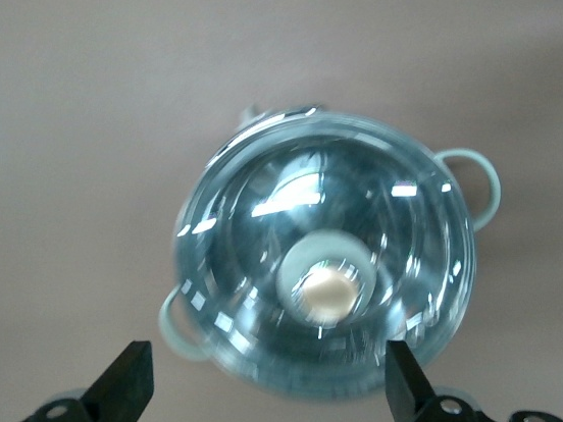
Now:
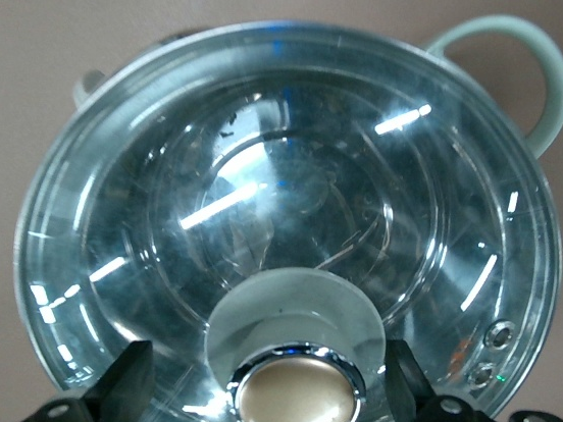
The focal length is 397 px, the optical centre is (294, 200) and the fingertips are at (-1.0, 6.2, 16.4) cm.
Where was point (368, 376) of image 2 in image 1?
[365, 303]
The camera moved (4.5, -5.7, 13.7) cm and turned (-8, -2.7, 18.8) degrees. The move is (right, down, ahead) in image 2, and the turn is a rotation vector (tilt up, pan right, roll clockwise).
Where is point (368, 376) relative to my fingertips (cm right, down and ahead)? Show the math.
In image 1: (365, 303)
Lens distortion: small
With the camera's turn undone = (365, 303) rotated by (8, 2.7, -18.8) degrees = (403, 217)
Shift in y = 217 - 376 = -159 px
Pixels from centre = 217 - 200 = 17 px
Depth = (focal length * move down - pixels from centre * move ahead) / shift = (397 * (-5.7) - 17 * 13.7) / (-159) = (-2262.9 - 232.9) / (-159) = -2495.8 / (-159) = 15.7 cm
Right of the camera = (x - centre x) * depth / focal length = (368 - 294) * 15.7 / 397 = 2.9 cm
Down from the camera = (y - centre y) * depth / focal length = (376 - 200) * 15.7 / 397 = 7.0 cm
From the fingertips = (right, down, depth) - fingertips = (2.9, 7.0, 15.7) - (-1.0, 6.2, 16.4) = (3.9, 0.8, -0.7) cm
Between the fingers? maybe
